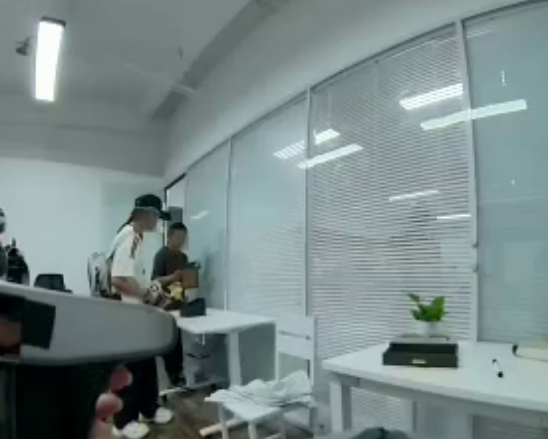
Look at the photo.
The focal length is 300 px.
From the lens, point (x=489, y=277) is about 1.00 meters away.
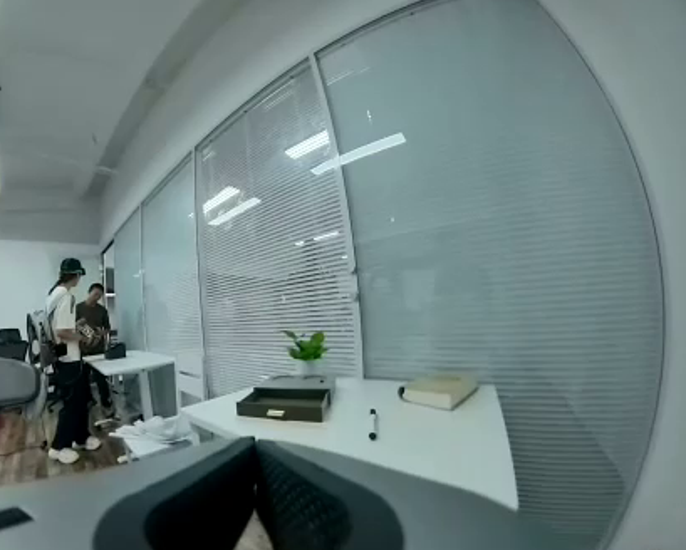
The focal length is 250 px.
From the lens, point (x=193, y=123) is about 1.70 meters away.
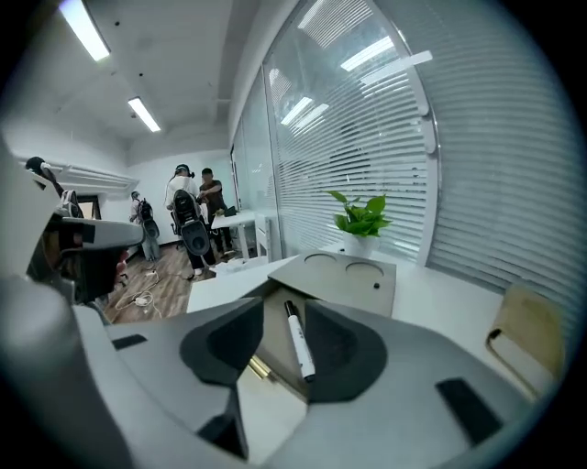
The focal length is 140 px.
From the lens, point (x=226, y=115) is about 3.00 meters away.
